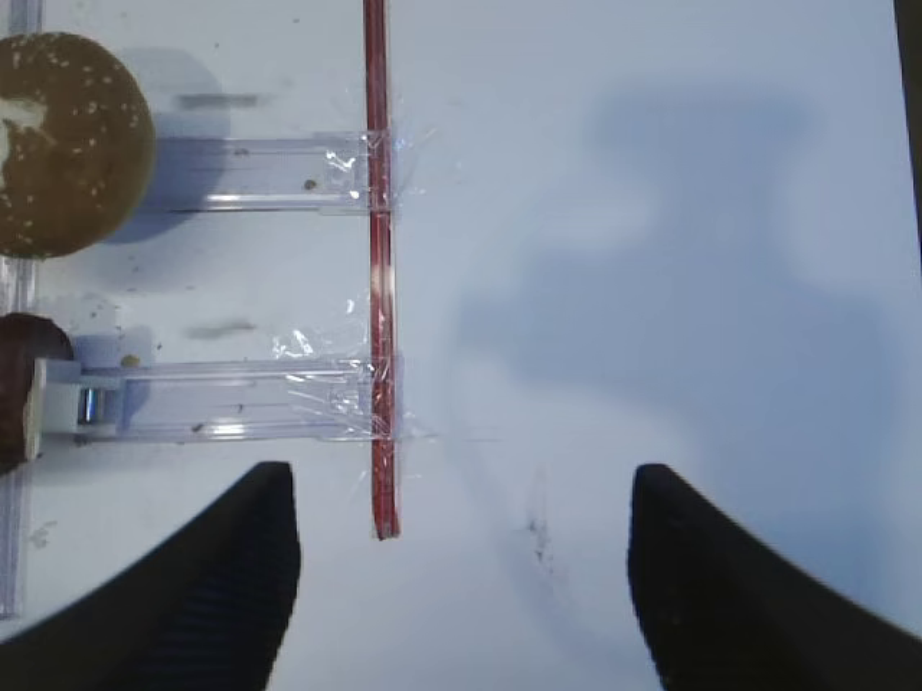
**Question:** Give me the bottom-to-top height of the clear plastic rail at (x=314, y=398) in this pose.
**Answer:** 4.8 centimetres

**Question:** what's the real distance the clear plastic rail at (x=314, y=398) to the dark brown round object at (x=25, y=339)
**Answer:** 11.7 centimetres

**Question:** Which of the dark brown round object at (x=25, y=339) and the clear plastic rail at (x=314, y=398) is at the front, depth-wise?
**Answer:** The dark brown round object

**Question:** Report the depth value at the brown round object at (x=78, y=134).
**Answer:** 26.0 centimetres

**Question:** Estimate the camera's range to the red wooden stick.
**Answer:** 33.5 centimetres

